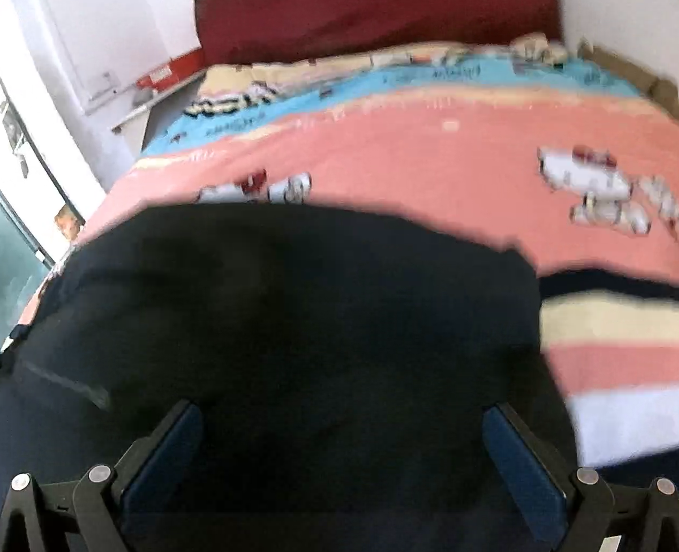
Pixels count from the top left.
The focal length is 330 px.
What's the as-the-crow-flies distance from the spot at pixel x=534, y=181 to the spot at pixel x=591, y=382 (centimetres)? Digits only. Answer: 27.6
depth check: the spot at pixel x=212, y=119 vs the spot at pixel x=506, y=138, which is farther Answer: spot at pixel x=212, y=119
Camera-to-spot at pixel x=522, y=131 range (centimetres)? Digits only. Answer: 45.9
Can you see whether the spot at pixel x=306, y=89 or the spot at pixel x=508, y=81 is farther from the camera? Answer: spot at pixel x=306, y=89
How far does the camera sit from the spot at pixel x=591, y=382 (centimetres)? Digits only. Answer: 17.2
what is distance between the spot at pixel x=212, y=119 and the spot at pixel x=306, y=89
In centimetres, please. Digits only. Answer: 31.5
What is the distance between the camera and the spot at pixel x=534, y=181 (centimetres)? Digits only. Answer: 35.6
